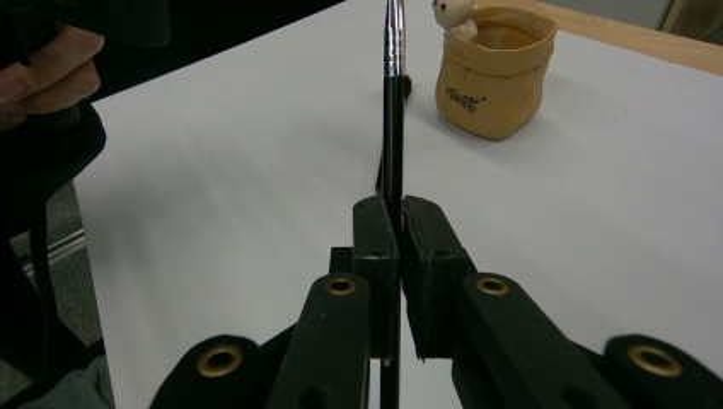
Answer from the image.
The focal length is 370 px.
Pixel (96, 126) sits 8.4 inches from the camera.
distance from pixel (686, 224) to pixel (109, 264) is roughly 15.3 inches
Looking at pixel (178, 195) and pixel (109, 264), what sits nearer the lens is pixel (109, 264).
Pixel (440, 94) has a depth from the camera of 12.2 inches.
